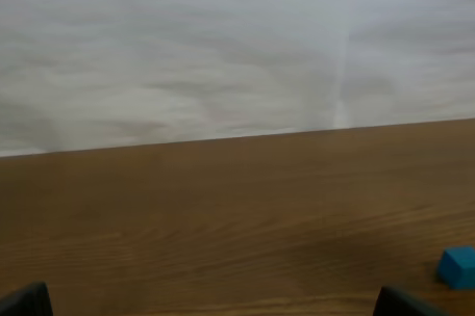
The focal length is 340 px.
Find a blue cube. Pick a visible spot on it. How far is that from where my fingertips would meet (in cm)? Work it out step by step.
Where the fingertips would meet: pixel (209, 306), depth ≈ 9.6 cm
Blue cube: pixel (463, 267), depth ≈ 29.4 cm
Forward = object depth − fingertip depth = 29.4 − 9.6 = 19.8 cm
Right of the fingertips ≈ 22.4 cm
Down from the fingertips ≈ 4.0 cm
Distance = √(forward² + right² + down²) = √(19.8² + 22.4² + 4.0²) = 30.2 cm
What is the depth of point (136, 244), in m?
0.385
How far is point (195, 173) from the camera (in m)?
0.532
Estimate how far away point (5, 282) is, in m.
0.342
